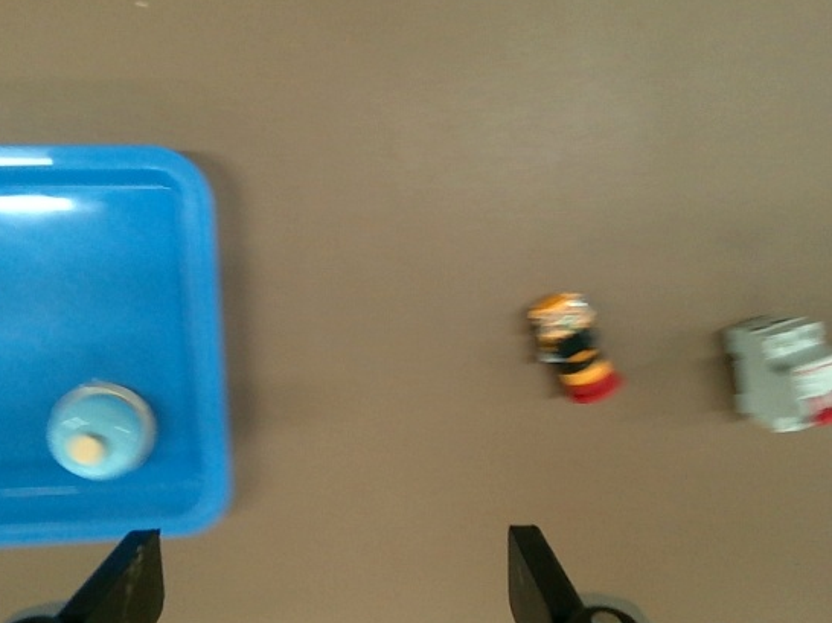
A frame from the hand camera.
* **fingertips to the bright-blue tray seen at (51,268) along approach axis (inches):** 9.4
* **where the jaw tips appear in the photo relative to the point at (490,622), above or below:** above
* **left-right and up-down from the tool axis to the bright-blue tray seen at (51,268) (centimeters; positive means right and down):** [-20.3, -6.9]
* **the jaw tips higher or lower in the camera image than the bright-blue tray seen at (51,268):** lower
